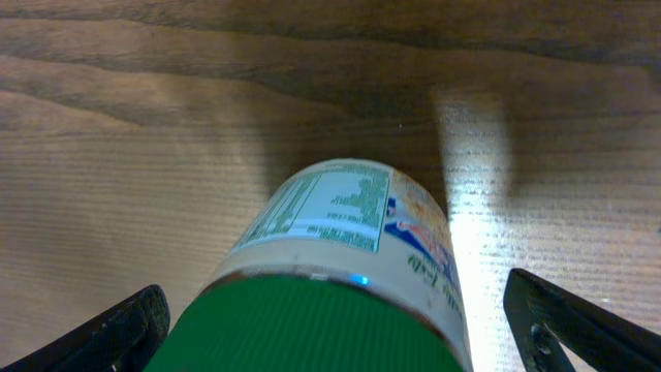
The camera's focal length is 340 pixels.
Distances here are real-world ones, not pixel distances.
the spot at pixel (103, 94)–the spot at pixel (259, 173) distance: 6.7 centimetres
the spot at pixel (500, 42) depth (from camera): 9.0 centimetres
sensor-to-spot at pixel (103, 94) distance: 12.7 centimetres
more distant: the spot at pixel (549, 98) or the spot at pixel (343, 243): the spot at pixel (549, 98)
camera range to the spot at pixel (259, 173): 12.6 centimetres
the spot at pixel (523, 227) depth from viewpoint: 11.1 centimetres
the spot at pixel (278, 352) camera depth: 4.6 centimetres
